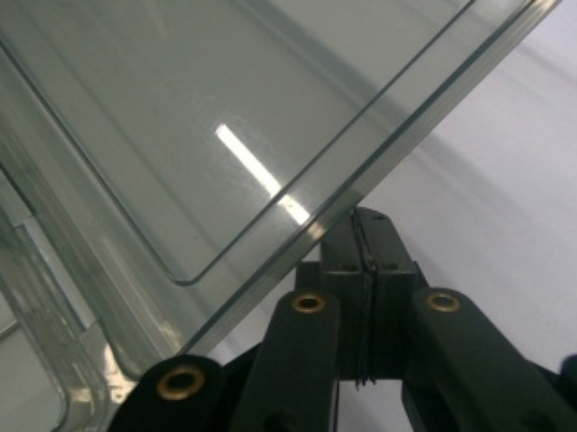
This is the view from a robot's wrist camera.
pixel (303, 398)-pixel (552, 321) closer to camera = Pixel (303, 398).
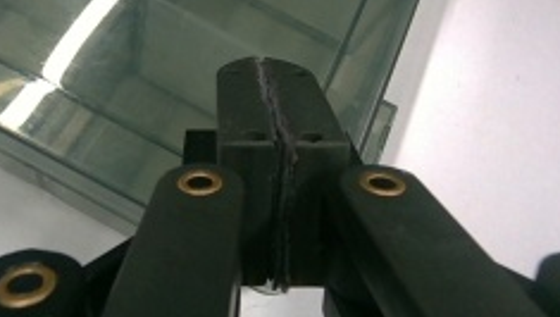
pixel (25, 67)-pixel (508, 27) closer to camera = Pixel (25, 67).
